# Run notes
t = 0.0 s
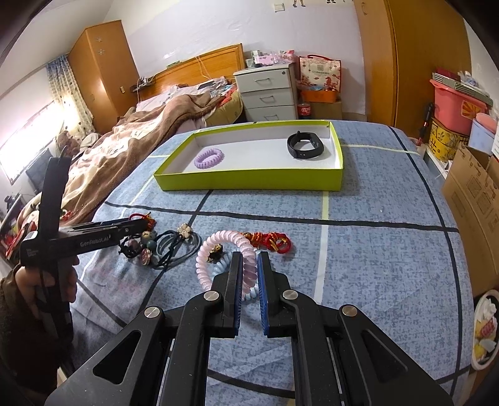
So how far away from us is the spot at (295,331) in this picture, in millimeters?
58 mm
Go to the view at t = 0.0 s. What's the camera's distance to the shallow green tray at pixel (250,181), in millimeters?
235 mm
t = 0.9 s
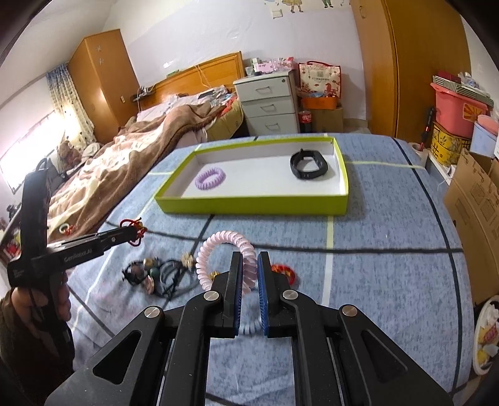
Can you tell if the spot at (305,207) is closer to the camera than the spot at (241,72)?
Yes
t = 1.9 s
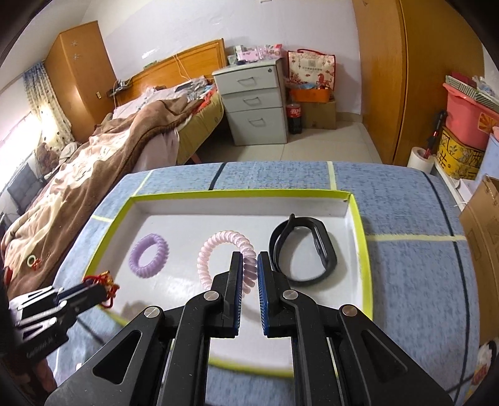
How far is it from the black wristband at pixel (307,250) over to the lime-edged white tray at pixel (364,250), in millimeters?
53 mm
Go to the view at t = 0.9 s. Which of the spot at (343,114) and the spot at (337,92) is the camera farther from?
The spot at (343,114)
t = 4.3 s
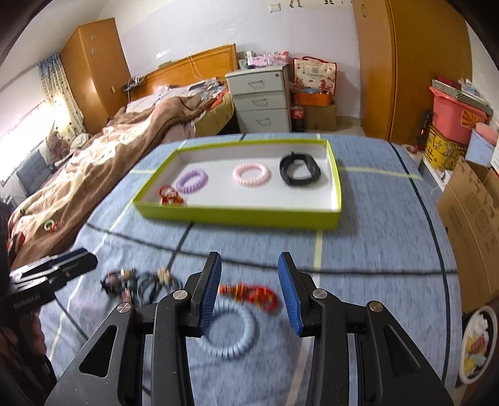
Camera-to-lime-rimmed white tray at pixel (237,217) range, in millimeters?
207 mm
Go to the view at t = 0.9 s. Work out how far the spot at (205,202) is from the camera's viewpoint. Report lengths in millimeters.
245 mm
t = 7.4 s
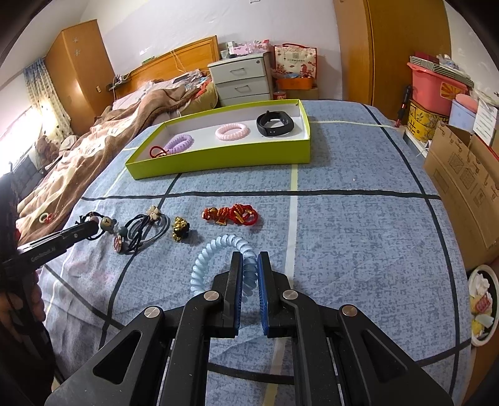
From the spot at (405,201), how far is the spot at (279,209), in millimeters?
134 mm
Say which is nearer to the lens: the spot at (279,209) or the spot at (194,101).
The spot at (279,209)
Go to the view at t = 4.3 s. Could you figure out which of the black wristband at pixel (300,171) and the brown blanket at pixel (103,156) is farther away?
The brown blanket
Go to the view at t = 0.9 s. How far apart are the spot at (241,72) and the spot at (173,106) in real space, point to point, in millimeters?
688 mm
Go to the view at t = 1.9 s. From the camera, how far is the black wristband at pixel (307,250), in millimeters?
163 mm
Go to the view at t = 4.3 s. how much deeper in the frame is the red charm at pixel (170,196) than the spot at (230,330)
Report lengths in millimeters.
121 mm
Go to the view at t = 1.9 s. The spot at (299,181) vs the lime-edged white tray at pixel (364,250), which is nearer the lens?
The lime-edged white tray at pixel (364,250)
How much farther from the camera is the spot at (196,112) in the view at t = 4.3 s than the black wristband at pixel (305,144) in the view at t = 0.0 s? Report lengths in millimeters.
706 mm
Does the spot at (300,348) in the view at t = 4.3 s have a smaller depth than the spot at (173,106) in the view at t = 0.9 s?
Yes
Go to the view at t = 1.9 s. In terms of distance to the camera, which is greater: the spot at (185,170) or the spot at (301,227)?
The spot at (185,170)
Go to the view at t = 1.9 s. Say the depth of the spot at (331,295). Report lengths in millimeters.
131 mm
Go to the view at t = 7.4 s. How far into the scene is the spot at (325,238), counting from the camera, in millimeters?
146 mm
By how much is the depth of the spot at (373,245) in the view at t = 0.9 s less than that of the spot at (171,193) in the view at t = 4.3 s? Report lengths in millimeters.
99 mm
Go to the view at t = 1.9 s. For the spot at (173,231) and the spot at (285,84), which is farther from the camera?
The spot at (285,84)
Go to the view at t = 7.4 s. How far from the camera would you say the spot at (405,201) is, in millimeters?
146 mm
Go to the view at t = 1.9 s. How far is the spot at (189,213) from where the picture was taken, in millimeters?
224 mm
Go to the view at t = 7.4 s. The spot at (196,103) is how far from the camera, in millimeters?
1050 mm
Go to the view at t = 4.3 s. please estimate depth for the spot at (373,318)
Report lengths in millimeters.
56 mm
